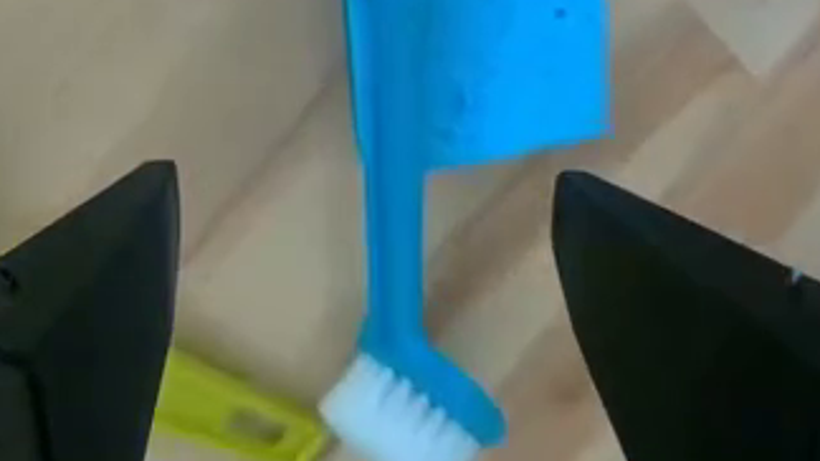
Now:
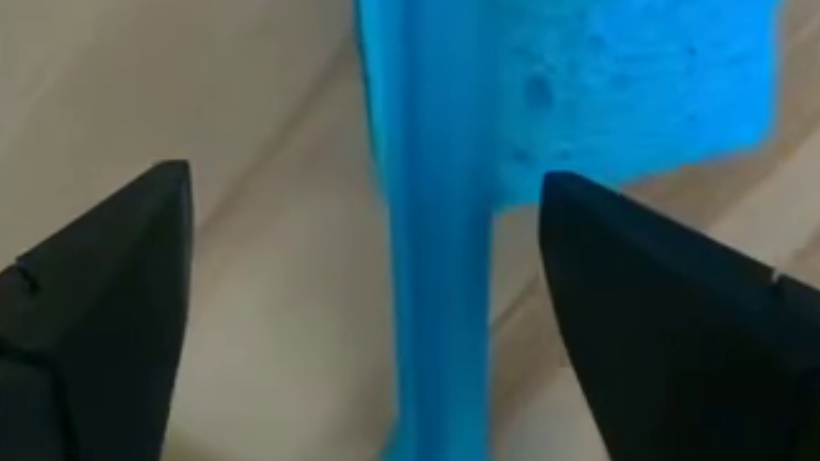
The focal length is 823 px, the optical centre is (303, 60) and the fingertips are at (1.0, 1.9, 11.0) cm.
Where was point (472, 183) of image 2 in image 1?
[415, 155]
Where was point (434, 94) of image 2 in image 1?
[393, 91]
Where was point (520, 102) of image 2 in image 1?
[446, 105]
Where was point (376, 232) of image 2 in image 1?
[358, 183]
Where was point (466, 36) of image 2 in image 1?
[412, 58]
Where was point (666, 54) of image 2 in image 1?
[536, 76]
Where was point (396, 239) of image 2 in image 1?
[367, 191]
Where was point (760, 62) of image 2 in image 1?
[598, 83]
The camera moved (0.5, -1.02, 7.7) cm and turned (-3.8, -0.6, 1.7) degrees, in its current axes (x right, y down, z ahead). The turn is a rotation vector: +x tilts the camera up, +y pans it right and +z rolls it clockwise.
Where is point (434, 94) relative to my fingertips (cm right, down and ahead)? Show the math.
In image 1: (393, 91)
Lens distortion: small
Without the rotation = (393, 91) rotated by (3.8, 0.6, -1.7) degrees = (402, 34)
Disparity in y = 34 − 94 = -60 px
Pixels from centre = 34 − 60 = -26 px
Depth = (focal length × move down − pixels from centre × move ahead) / disparity = (823 × (-1.02) − (-26) × 7.7) / (-60) = (-839.46 − (-200.2)) / (-60) = -639.26 / (-60) = 10.7 cm
Right of the camera = (x − centre x) × depth / focal length = (434 − 303) × 10.7 / 823 = 1.7 cm
Down from the camera = (y − centre y) × depth / focal length = (94 − 60) × 10.7 / 823 = 0.4 cm
From the fingertips = (right, down, depth) − fingertips = (1.7, 0.4, 10.7) − (1.0, 1.9, 11.0) = (0.7, -1.5, -0.3) cm
Is that point where the fingertips would close? maybe
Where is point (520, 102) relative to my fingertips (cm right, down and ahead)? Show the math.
In image 1: (446, 105)
Lens distortion: small
Without the rotation = (446, 105) rotated by (3.8, 0.6, -1.7) degrees = (455, 46)
Disparity in x = 455 − 520 = -65 px
Pixels from centre = 455 − 303 = 152 px
Depth = (focal length × move right − pixels from centre × move ahead) / disparity = (823 × 0.5 − 152 × 7.7) / (-65) = (411.5 − 1170.4) / (-65) = -758.9 / (-65) = 11.7 cm
Right of the camera = (x − centre x) × depth / focal length = (520 − 303) × 11.7 / 823 = 3.1 cm
Down from the camera = (y − centre y) × depth / focal length = (102 − 60) × 11.7 / 823 = 0.6 cm
From the fingertips = (right, down, depth) − fingertips = (3.1, 0.6, 11.7) − (1.0, 1.9, 11.0) = (2.1, -1.3, 0.7) cm
Is that point where the fingertips would close? maybe
